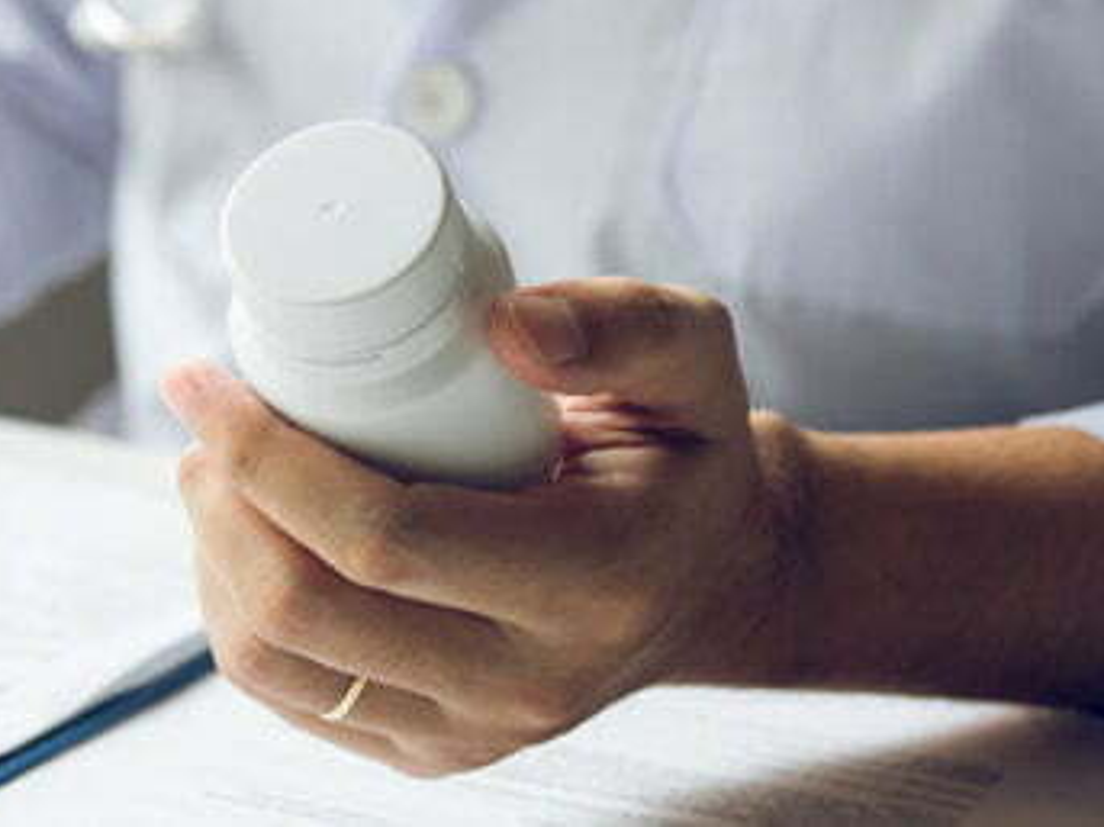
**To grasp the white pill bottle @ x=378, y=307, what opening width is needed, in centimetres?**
Roughly 5.2 cm.

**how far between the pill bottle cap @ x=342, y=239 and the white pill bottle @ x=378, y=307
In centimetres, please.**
About 1.4 cm.

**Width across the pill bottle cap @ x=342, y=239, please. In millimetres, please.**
42 mm or so.

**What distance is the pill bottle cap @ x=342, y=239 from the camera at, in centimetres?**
It's 76.4 cm away.

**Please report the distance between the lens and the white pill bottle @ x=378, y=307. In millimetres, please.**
Roughly 760 mm from the viewpoint.

